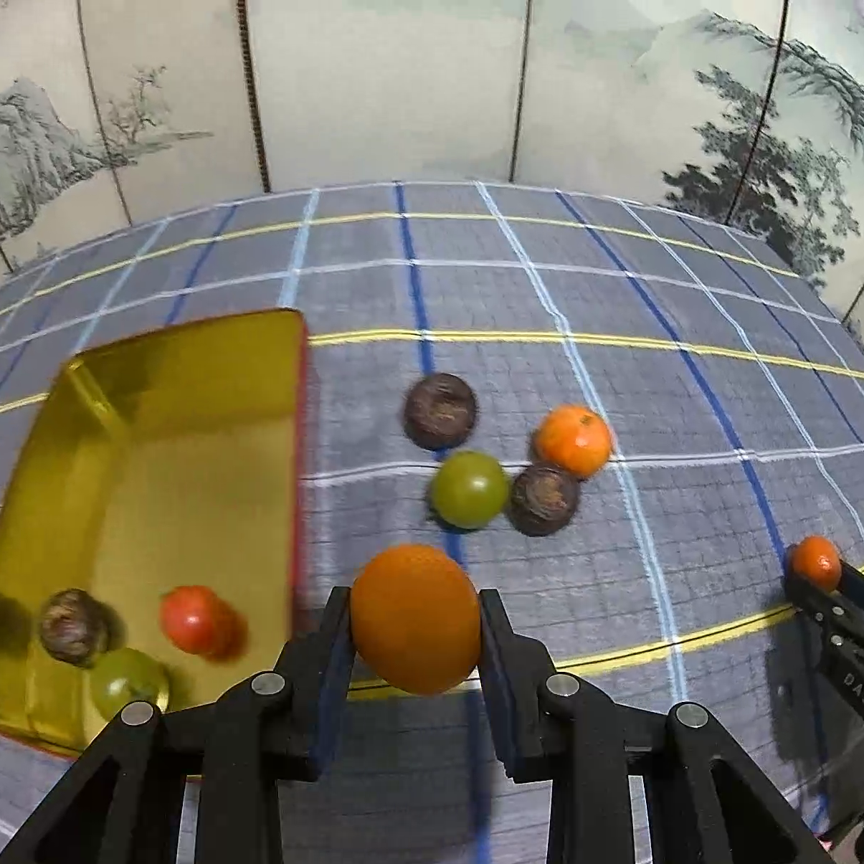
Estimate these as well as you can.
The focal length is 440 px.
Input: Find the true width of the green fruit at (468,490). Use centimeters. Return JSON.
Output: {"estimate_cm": 3.4}
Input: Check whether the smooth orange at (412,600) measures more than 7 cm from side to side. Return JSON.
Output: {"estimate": false}
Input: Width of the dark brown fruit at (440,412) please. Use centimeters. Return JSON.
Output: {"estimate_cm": 3.9}
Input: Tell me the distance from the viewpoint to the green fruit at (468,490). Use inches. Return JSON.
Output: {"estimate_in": 7.5}
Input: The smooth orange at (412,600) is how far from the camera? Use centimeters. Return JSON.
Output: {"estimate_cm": 10.0}
